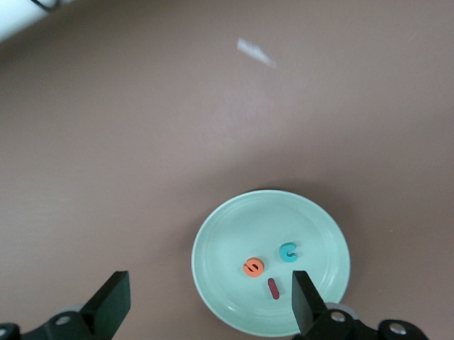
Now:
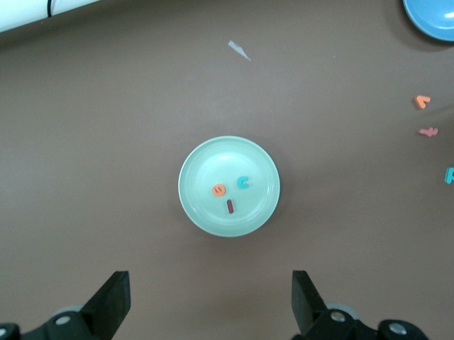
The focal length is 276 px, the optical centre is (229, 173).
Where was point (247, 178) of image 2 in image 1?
[295, 245]
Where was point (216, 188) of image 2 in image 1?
[250, 265]
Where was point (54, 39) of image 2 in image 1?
out of view
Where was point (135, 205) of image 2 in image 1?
[137, 297]
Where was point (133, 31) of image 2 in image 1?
[95, 51]
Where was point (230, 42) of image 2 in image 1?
[241, 41]
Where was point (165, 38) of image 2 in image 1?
[142, 53]
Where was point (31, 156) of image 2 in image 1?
out of view
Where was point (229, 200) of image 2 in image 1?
[271, 280]
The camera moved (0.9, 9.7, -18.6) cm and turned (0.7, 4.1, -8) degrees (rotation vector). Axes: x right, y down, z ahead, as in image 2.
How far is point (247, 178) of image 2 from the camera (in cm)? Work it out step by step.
Match in image 1: (295, 245)
Lens distortion: small
Without the rotation = (295, 245) rotated by (-0.7, -4.1, 8) degrees = (264, 255)
Disparity in y = 255 - 178 = 77 px
Pixels from centre = 255 - 173 = 82 px
Depth = (focal length * move down - pixels from centre * move ahead) / disparity = (276 * 9.7 - 82 * (-18.6)) / 77 = (2677.2 - (-1525.2)) / 77 = 4202.4 / 77 = 54.6 cm
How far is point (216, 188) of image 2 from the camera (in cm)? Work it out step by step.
Match in image 1: (250, 265)
Lens distortion: small
Without the rotation = (250, 265) rotated by (-0.7, -4.1, 8) degrees = (217, 269)
Disparity in y = 269 - 188 = 81 px
Pixels from centre = 269 - 173 = 96 px
Depth = (focal length * move down - pixels from centre * move ahead) / disparity = (276 * 9.7 - 96 * (-18.6)) / 81 = (2677.2 - (-1785.6)) / 81 = 4462.8 / 81 = 55.1 cm
